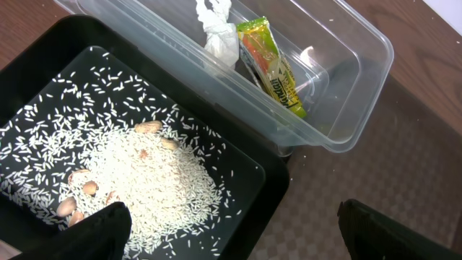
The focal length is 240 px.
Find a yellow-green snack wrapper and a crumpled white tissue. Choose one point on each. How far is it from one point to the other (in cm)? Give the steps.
Yellow-green snack wrapper: at (271, 65), depth ≈ 27.8 cm
Crumpled white tissue: at (216, 32), depth ≈ 25.4 cm
Offset in the image plane ≈ 7.0 cm
Depth offset = 27.8 - 25.4 = 2.4 cm
Straight-line distance = sqrt(offset in the image plane^2 + depth offset^2) = sqrt(7.0^2 + 2.4^2) = 7.4 cm
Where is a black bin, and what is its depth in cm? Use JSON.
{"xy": [274, 180], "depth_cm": 26.8}
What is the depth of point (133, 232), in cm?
23.1
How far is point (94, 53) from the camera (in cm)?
24.8
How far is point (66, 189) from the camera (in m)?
0.22
